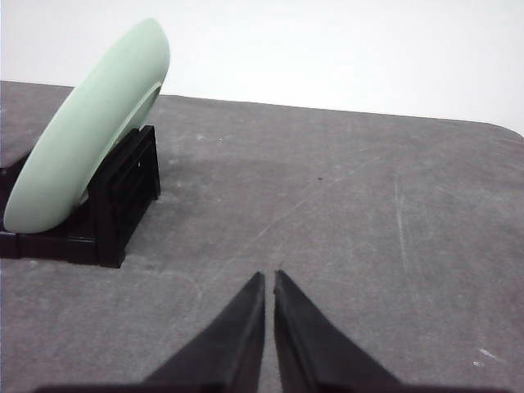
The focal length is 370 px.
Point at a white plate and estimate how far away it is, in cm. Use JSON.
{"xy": [110, 104], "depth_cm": 22.7}
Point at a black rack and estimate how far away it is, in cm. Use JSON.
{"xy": [95, 233], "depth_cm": 28.4}
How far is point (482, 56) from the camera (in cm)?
64.4
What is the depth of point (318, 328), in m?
0.086
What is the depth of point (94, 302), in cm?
26.6
